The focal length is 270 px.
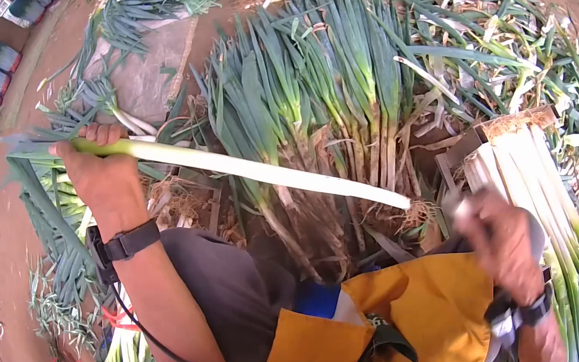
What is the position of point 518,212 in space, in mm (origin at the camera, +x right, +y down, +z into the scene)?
(242, 25, 208)

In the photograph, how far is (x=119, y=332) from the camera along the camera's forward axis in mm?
465

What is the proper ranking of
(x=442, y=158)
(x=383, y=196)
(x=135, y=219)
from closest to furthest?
(x=135, y=219), (x=383, y=196), (x=442, y=158)

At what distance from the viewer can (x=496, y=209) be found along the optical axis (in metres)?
0.217

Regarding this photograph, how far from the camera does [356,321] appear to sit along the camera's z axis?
1.262ft

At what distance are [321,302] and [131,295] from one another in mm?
506

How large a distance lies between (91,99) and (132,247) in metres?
1.218

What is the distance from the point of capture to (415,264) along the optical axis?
1.491ft

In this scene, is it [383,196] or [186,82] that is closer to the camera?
[383,196]

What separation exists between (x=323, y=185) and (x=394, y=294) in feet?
0.987

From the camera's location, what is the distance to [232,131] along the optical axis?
2.474 ft

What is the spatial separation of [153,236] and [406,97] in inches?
30.97

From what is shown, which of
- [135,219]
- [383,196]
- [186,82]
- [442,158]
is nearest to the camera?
[135,219]

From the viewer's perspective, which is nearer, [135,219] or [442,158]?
[135,219]

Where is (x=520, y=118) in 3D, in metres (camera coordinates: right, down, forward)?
(0.506, -0.160, 0.424)

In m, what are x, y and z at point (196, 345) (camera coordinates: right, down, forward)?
(-0.103, 0.171, 0.236)

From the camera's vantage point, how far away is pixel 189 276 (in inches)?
11.53

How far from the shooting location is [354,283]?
472 mm

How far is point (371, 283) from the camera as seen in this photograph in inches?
19.21

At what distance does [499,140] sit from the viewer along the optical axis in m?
0.456

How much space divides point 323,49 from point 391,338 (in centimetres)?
78.2

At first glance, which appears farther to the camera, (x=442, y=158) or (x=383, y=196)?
(x=442, y=158)

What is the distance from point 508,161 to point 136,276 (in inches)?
26.75
